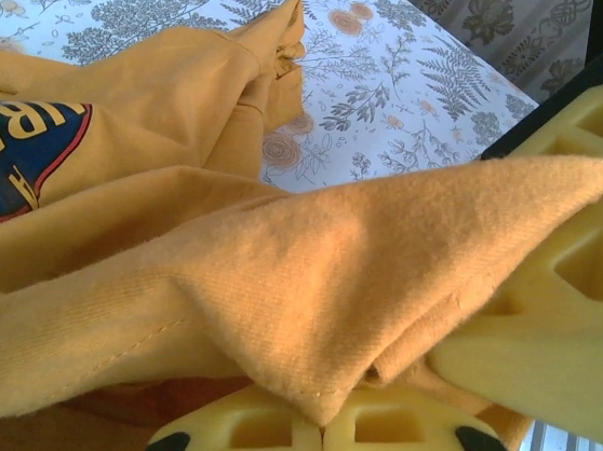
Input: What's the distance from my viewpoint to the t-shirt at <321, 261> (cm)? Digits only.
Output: 6.6
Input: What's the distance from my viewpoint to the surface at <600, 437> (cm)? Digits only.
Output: 6.3
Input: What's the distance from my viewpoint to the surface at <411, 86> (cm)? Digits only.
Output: 45.0
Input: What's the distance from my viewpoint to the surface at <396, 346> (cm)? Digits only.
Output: 6.5
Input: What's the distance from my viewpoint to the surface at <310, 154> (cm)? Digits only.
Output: 35.1
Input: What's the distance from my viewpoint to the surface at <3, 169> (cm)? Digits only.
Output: 17.7
